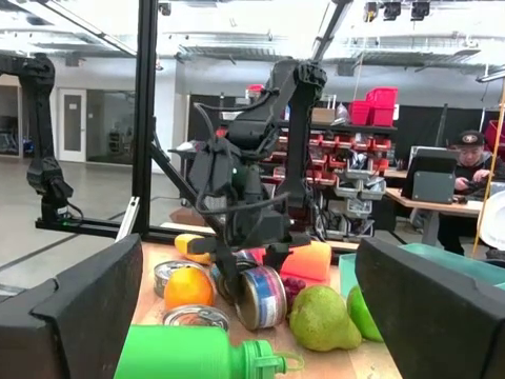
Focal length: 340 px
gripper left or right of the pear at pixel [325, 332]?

Left.

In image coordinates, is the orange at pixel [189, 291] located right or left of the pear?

Left.

